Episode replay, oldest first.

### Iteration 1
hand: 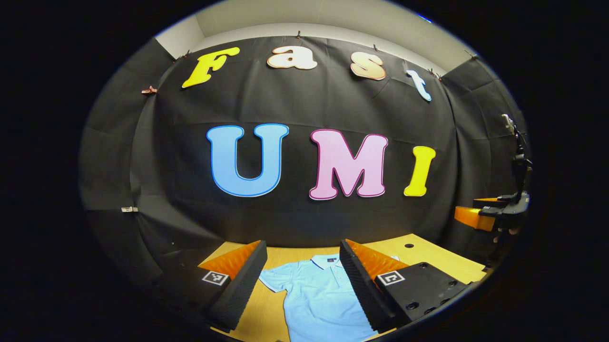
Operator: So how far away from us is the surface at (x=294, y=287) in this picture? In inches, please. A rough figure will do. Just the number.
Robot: 15
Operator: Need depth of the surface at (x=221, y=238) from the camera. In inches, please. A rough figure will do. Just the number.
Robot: 25

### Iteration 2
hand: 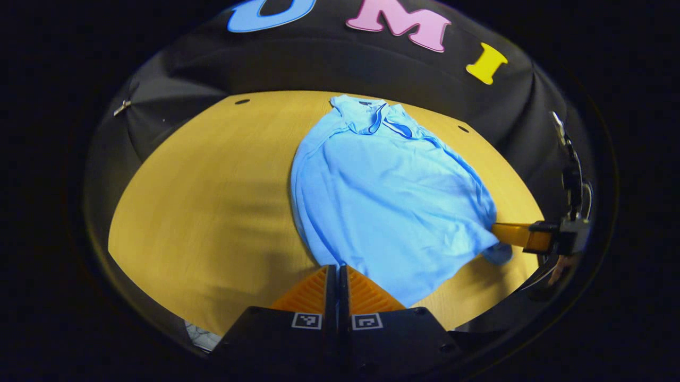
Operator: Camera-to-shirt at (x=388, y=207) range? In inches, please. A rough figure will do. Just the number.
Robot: 8

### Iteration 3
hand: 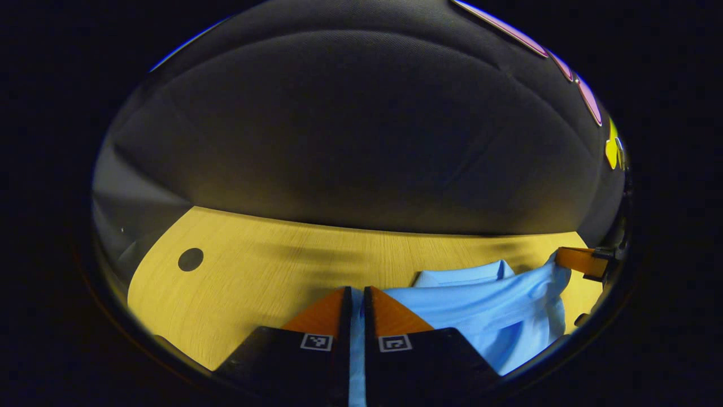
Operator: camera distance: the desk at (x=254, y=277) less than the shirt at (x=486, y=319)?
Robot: No
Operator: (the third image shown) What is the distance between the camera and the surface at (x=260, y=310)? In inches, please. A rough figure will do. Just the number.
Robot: 6
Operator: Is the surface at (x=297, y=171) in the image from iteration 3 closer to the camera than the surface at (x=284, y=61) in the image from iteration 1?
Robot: Yes
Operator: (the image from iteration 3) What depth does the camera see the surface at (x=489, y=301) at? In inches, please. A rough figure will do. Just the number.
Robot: 6
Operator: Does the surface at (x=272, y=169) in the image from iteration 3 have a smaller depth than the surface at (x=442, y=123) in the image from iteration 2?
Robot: Yes
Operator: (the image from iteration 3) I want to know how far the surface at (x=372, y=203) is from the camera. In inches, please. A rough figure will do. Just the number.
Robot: 8
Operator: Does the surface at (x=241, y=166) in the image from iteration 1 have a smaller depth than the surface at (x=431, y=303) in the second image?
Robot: No
